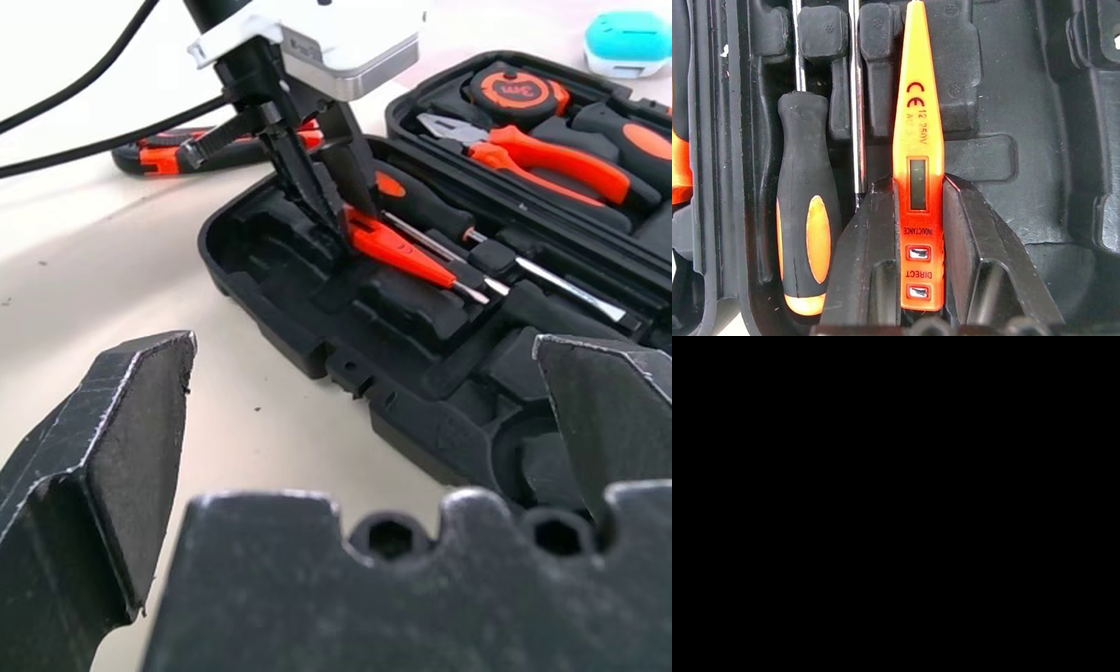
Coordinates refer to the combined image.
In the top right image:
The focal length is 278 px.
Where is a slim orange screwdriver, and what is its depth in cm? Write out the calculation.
Pixel: (917, 175)
Edges: (893, 155), (943, 155)
Apparent span = 943 - 893 = 50 px
True span ~ 1.7 cm
Distance from the camera = focal length * true span / apparent span = 278 * 1.7 / 50 = 9.5 cm
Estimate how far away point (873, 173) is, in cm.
11.1
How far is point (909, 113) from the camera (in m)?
0.092
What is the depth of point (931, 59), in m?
0.092
